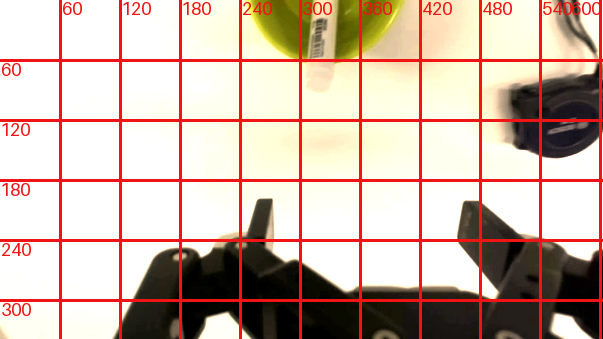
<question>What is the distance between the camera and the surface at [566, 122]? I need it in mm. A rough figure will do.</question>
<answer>approximately 271 mm</answer>
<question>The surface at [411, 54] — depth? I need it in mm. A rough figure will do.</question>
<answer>approximately 289 mm</answer>
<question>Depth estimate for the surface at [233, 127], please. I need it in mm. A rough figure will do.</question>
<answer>approximately 335 mm</answer>
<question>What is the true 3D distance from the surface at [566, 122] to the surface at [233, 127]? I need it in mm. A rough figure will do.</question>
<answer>approximately 281 mm</answer>
